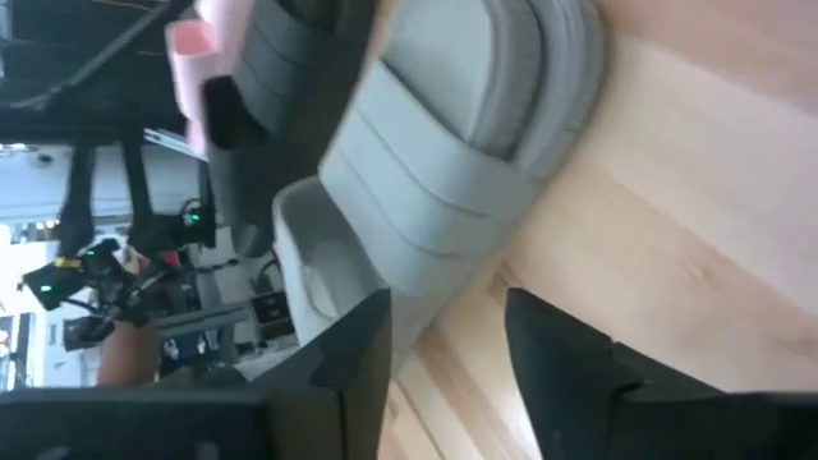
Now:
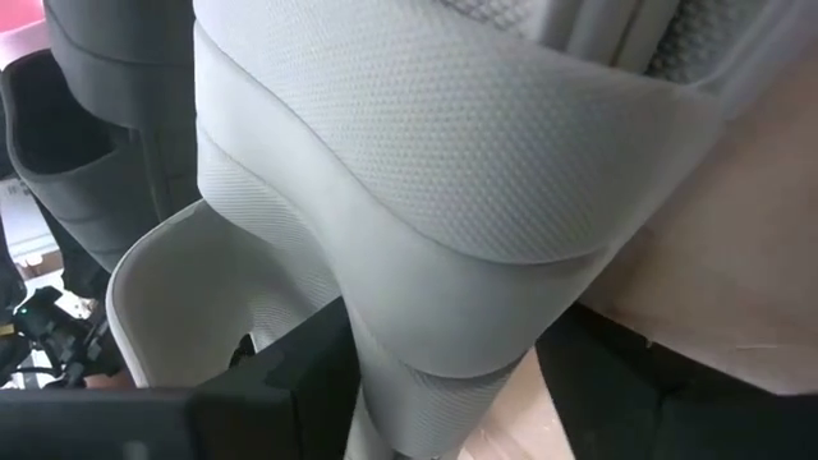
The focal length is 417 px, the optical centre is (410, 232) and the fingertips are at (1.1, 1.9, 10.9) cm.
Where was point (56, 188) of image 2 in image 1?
[223, 157]
